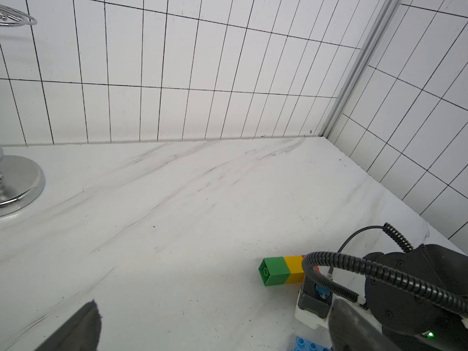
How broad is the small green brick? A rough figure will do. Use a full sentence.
The breadth of the small green brick is about 48 millimeters.
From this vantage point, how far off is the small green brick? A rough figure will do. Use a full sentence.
The small green brick lies at roughly 407 millimeters from the camera.
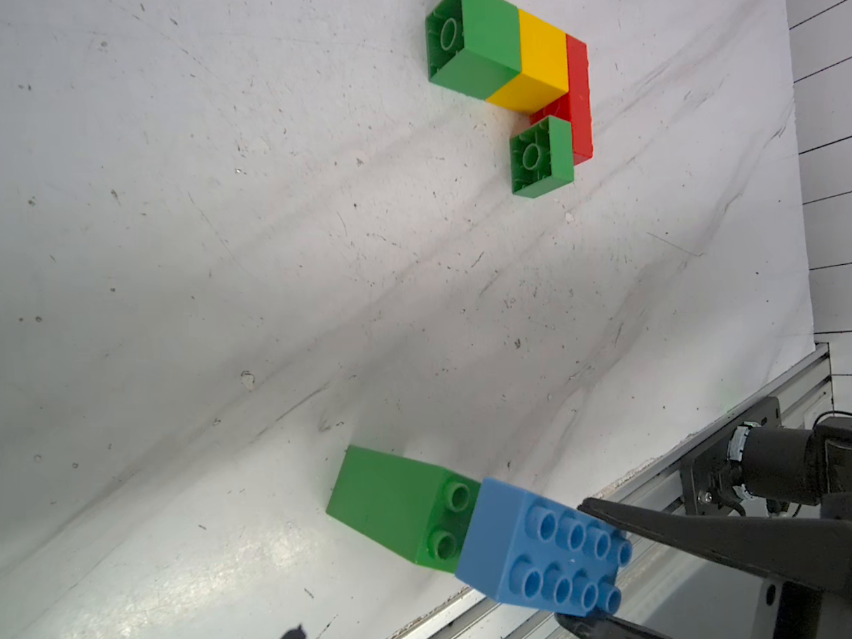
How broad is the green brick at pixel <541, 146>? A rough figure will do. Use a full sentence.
The breadth of the green brick at pixel <541, 146> is about 37 millimeters.
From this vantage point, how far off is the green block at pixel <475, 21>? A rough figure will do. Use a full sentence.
The green block at pixel <475, 21> lies at roughly 230 millimeters from the camera.
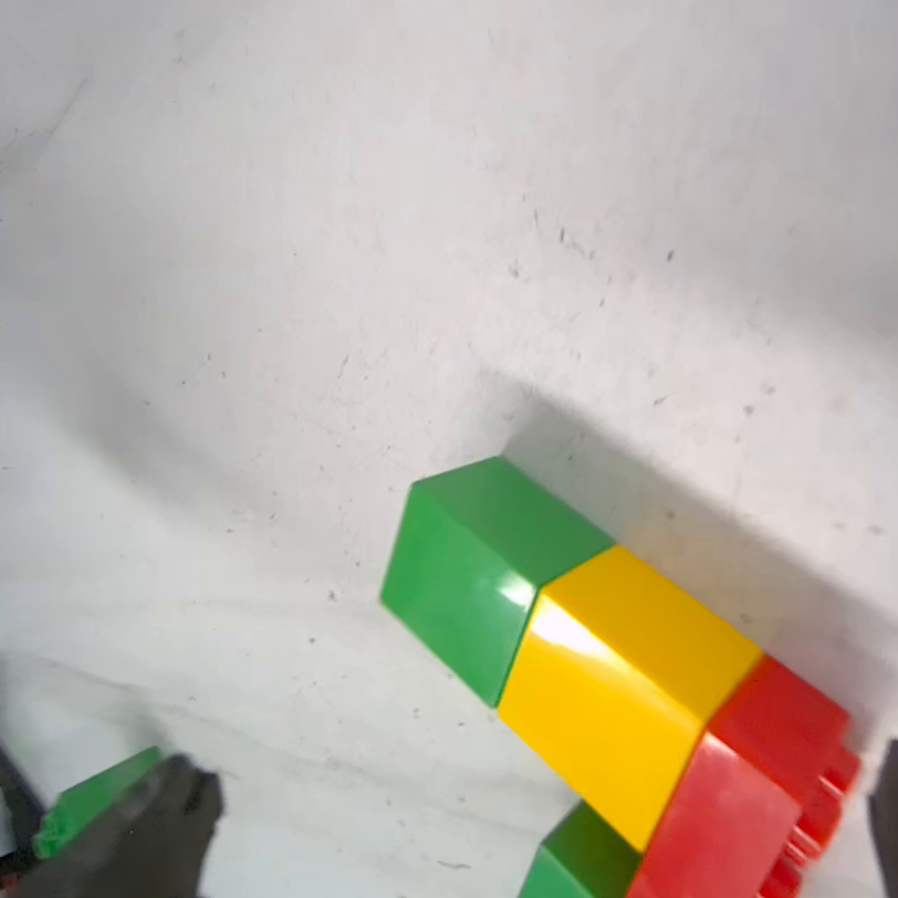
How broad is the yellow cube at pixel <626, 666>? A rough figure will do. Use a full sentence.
The breadth of the yellow cube at pixel <626, 666> is about 37 millimeters.
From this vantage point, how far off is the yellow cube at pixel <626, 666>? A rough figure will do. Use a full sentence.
The yellow cube at pixel <626, 666> lies at roughly 136 millimeters from the camera.
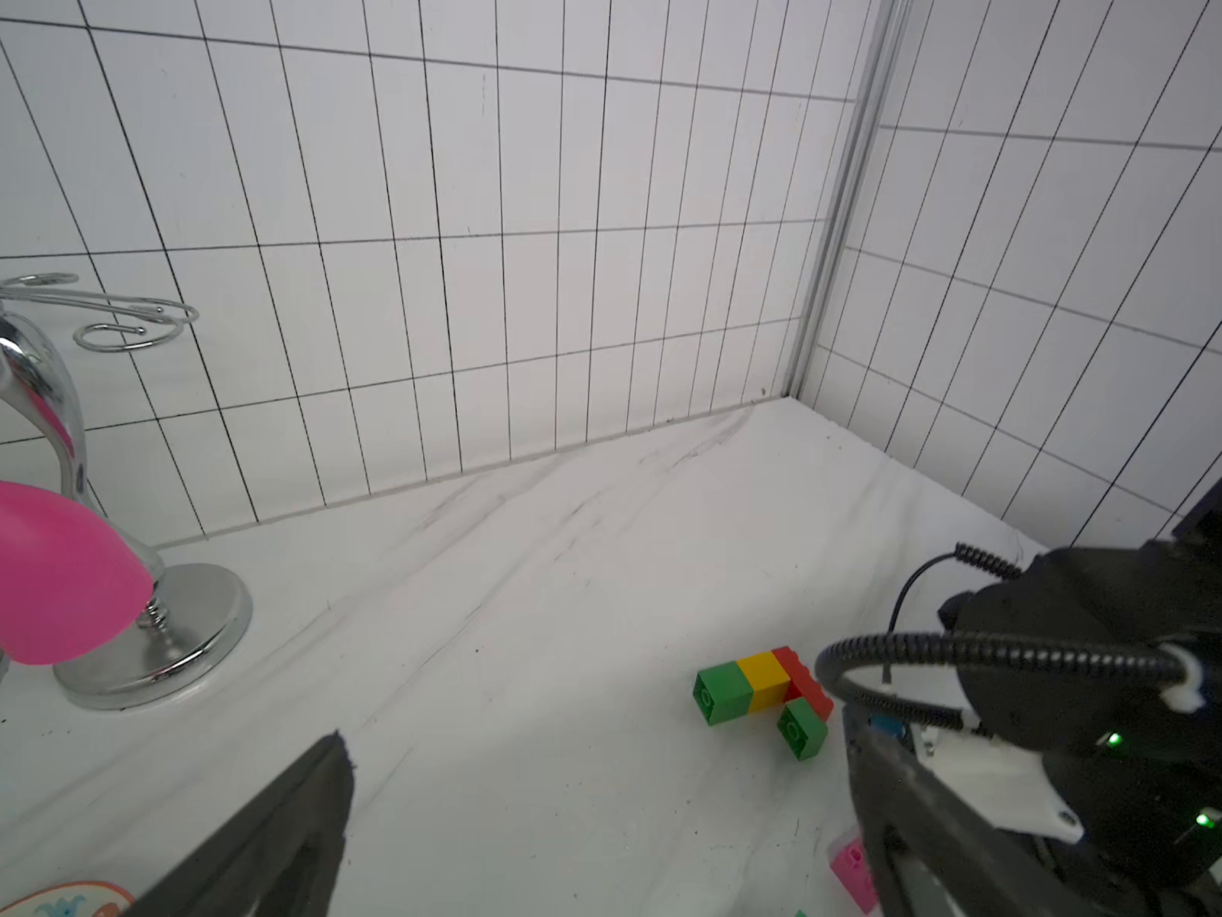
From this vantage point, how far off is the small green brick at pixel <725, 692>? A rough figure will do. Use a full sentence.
The small green brick at pixel <725, 692> lies at roughly 433 millimeters from the camera.
